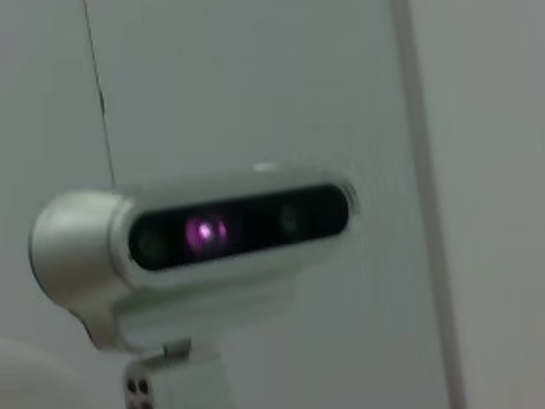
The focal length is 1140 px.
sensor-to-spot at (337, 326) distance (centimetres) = 121.2
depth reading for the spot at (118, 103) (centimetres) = 115.2
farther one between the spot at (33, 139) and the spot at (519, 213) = spot at (33, 139)
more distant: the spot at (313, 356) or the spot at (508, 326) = spot at (313, 356)
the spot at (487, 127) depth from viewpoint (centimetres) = 101.0
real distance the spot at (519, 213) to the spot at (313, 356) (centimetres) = 33.2
